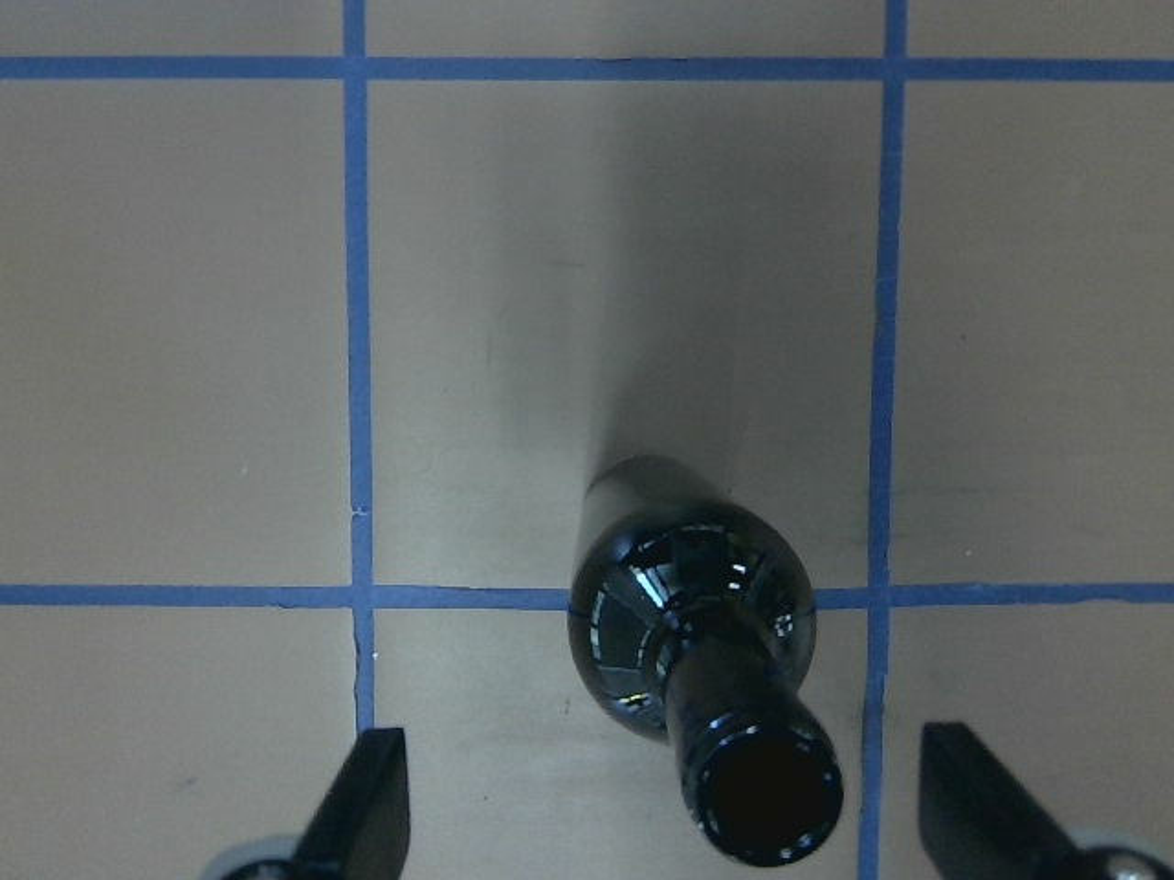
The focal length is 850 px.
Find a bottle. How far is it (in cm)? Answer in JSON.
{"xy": [690, 615], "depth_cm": 22.1}
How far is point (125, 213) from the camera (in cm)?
38.1
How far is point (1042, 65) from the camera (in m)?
0.378
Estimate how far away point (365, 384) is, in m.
0.389
